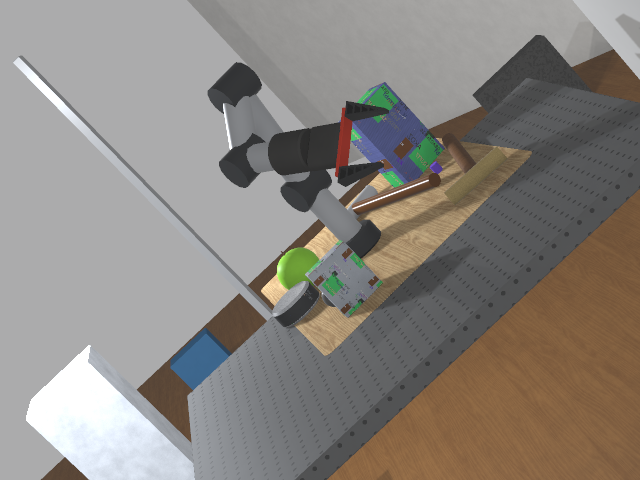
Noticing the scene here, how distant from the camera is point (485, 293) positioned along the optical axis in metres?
1.700

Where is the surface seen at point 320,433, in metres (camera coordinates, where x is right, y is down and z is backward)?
(0.001, 0.255, -1.748)

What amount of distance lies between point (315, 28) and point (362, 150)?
421.5cm

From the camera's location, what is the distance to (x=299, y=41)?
671.5 centimetres

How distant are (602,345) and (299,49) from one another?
12.225ft

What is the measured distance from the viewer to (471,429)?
3539mm

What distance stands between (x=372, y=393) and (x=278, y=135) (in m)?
0.522

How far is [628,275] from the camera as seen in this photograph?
3.560 m

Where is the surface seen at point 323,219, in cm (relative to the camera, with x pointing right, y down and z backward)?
(0.6, -3.5, -225.5)

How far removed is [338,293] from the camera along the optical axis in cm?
204.3

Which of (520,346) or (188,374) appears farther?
(188,374)

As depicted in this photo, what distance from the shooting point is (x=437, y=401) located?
385.3 centimetres

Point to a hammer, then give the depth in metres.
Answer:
(470, 168), 2.092 metres

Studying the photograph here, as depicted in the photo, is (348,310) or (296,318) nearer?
(348,310)

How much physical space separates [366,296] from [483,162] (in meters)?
0.279

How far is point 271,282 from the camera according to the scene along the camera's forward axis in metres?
2.603

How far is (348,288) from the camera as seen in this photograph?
2.045 m

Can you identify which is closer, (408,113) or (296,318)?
(296,318)
